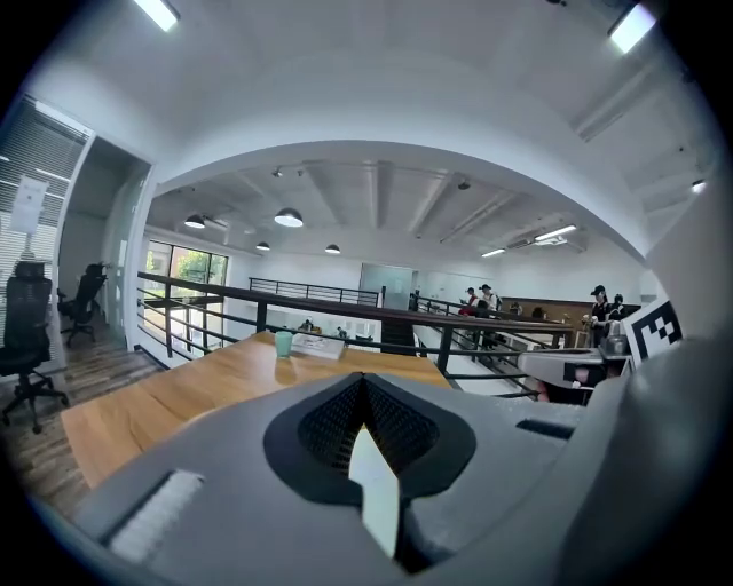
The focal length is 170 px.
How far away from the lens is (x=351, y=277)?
7.30 meters

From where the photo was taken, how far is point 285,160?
1229 mm

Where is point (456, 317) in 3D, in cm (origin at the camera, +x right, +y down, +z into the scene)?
(60.3, 18.4, 104.4)

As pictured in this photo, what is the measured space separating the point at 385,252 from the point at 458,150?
6.14 m

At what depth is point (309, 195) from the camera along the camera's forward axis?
433.8 cm

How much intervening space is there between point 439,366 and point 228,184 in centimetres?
578.5

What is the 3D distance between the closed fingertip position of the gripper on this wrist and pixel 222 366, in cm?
69.7

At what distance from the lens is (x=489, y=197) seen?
325.9cm

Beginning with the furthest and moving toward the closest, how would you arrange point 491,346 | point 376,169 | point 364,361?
point 376,169
point 491,346
point 364,361

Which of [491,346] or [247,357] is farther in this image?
[491,346]

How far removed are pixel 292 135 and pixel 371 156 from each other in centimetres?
66.5

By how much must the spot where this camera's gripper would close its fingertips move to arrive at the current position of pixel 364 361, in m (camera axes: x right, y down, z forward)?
(-0.005, 0.296, 0.693)

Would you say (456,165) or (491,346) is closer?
(456,165)

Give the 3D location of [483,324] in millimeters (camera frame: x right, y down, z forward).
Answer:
(799, 234, 1008)

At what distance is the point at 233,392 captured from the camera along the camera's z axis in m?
0.40

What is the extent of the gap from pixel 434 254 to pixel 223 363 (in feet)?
24.77

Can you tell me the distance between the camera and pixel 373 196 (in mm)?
4376

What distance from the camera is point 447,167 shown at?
3.742ft

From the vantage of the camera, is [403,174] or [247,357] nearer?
[247,357]

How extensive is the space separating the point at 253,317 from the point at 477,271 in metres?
10.08

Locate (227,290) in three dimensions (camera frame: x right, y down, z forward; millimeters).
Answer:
(-1069, 5, 1144)

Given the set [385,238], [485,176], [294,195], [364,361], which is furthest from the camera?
[385,238]

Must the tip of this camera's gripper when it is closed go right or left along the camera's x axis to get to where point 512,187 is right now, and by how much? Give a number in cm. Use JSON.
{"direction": "right", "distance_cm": 129.5}

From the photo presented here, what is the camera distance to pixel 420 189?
380.8 centimetres

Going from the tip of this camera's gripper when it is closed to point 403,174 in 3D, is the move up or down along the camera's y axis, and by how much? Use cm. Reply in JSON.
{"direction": "up", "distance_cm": 260.4}

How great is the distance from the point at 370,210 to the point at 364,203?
1.429 ft

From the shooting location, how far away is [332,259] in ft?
23.65
